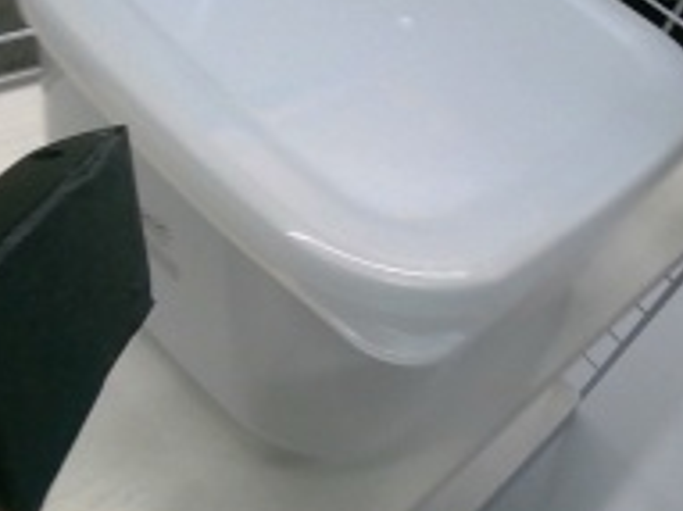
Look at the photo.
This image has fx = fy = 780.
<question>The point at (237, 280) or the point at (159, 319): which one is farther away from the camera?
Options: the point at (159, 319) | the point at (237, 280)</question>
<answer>the point at (159, 319)</answer>
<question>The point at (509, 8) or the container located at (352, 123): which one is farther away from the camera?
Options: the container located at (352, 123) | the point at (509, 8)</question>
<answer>the point at (509, 8)</answer>
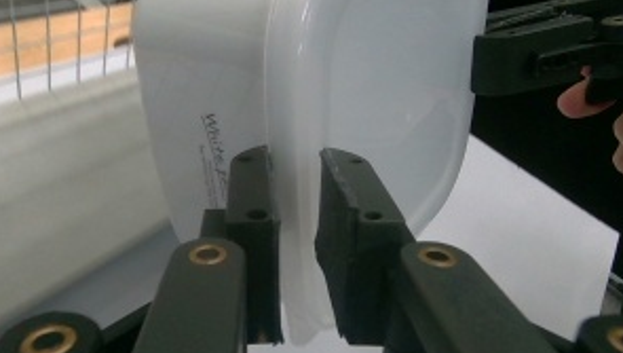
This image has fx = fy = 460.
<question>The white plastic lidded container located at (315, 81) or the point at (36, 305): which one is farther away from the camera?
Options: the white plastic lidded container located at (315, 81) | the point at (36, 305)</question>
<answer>the point at (36, 305)</answer>
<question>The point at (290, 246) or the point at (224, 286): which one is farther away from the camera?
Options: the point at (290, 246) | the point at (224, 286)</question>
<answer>the point at (290, 246)</answer>
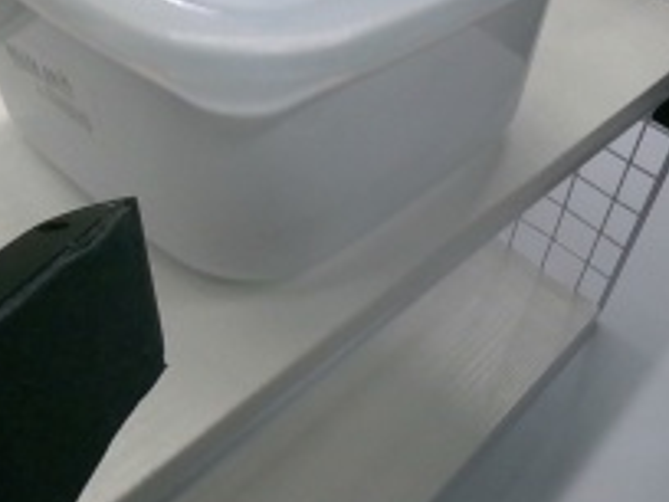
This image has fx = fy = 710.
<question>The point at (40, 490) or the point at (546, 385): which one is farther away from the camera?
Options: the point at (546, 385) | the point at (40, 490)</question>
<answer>the point at (546, 385)</answer>
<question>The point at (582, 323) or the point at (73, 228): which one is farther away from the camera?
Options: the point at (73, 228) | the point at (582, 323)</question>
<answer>the point at (582, 323)</answer>
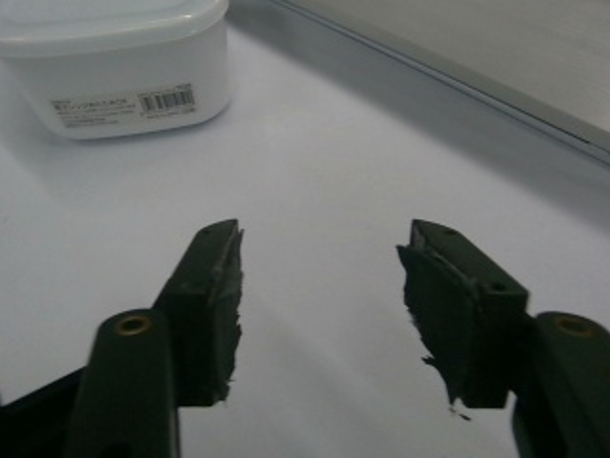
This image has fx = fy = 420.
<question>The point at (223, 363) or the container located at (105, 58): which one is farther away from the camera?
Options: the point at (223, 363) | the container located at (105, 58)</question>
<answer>the container located at (105, 58)</answer>
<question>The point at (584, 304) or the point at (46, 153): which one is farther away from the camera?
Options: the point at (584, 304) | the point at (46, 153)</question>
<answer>the point at (46, 153)</answer>
